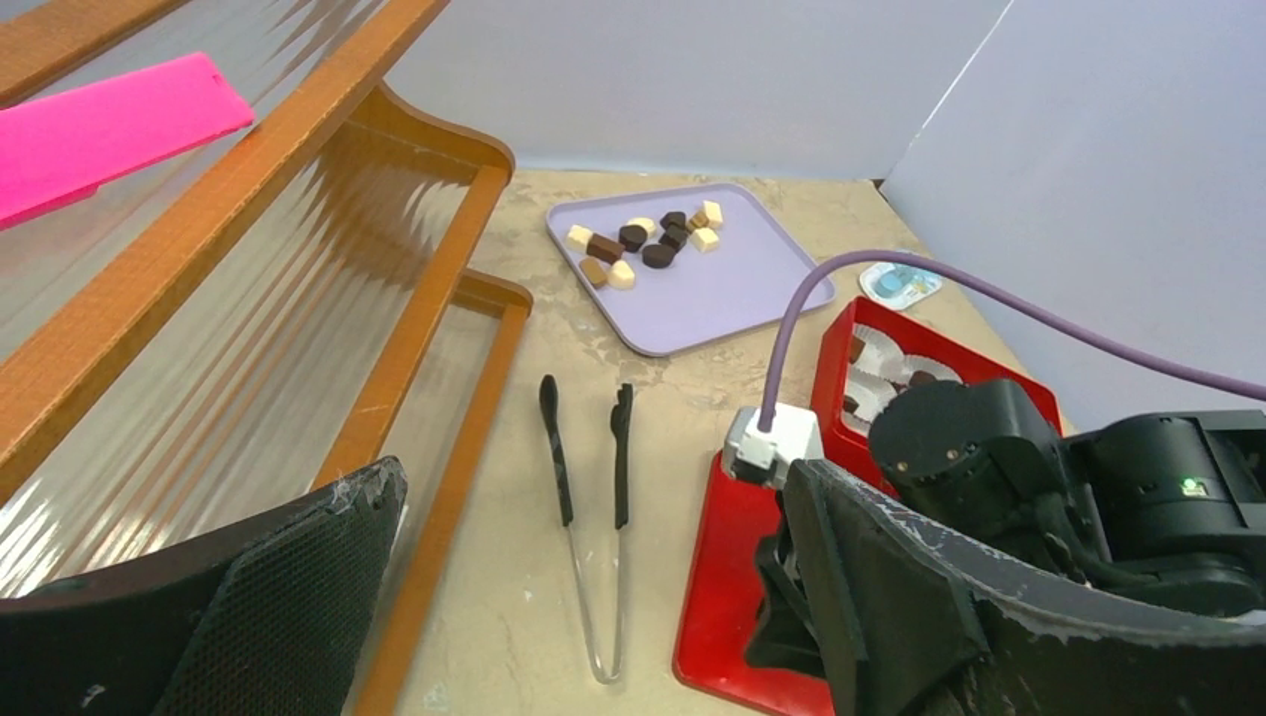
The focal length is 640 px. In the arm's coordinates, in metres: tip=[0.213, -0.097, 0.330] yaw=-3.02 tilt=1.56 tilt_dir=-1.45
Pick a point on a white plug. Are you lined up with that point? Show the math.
White plug: at (757, 454)
Spot straight below the gripper: below the picture
Error right in the picture ≈ 0.113 m
Error up in the picture ≈ 0.112 m
Picture right, in the arm's axes = (cos(yaw), sin(yaw)) = (cos(-3.02), sin(-3.02)) = (-0.993, -0.121)
Picture up, in the arm's axes = (-sin(yaw), cos(yaw)) = (0.121, -0.993)
Move = error right · picture right + error up · picture up = 0.113 · (-0.993, -0.121) + 0.112 · (0.121, -0.993) = (-0.099, -0.125) m
New position = tip + move = (0.213, -0.097) + (-0.099, -0.125) = (0.114, -0.222) m
Length of the move = √((-0.099)² + (-0.125)²) = 0.159 m
Lined up (within 0.02 m)? 0.159 ≥ 0.02, so no
